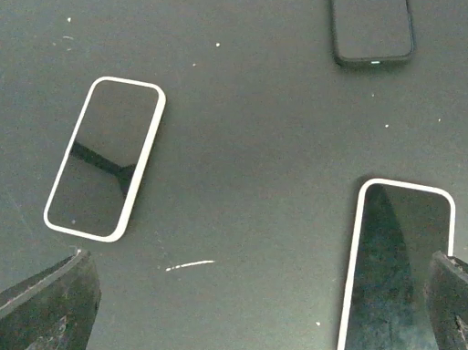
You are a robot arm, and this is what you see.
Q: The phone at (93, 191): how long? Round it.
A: ~16 cm
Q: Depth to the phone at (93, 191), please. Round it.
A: ~33 cm
